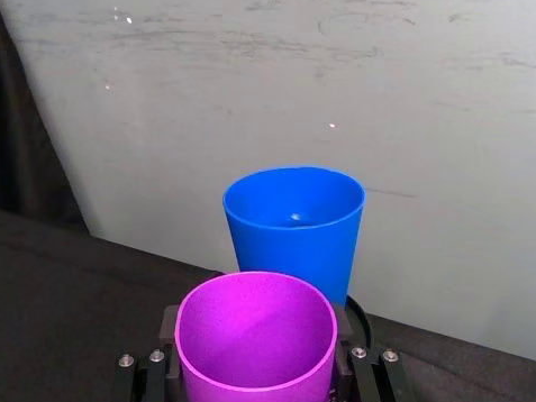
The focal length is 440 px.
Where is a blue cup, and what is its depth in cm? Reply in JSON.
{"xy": [293, 216], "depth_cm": 22.9}
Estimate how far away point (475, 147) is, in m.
0.508
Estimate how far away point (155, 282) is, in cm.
42.6
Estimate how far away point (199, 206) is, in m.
0.806
